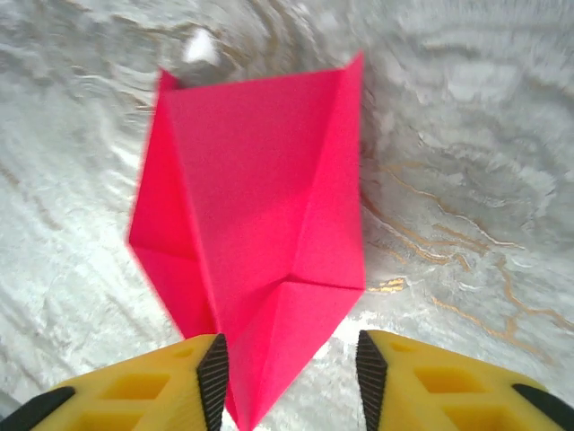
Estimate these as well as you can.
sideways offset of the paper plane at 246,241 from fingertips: 0.8 inches to the left
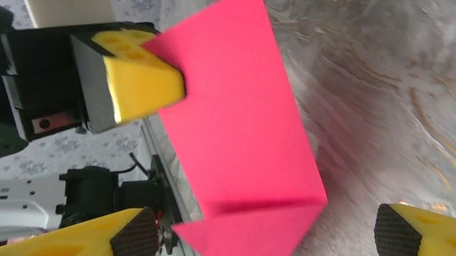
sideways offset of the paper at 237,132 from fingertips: 0.5 inches to the left
